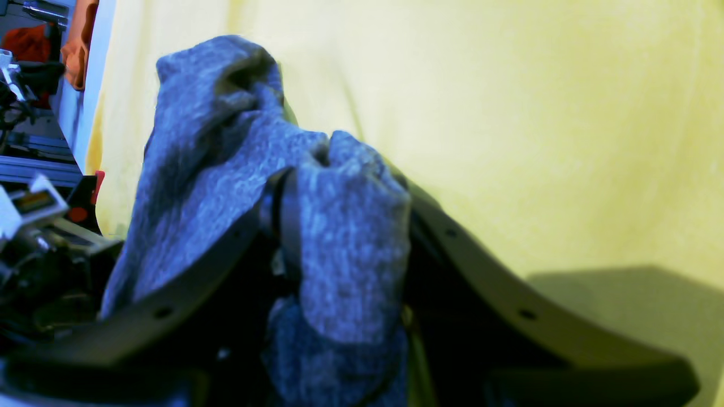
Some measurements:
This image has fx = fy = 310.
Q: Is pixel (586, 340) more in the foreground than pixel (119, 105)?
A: yes
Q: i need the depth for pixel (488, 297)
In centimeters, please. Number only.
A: 6.2
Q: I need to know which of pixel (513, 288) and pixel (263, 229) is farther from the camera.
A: pixel (263, 229)
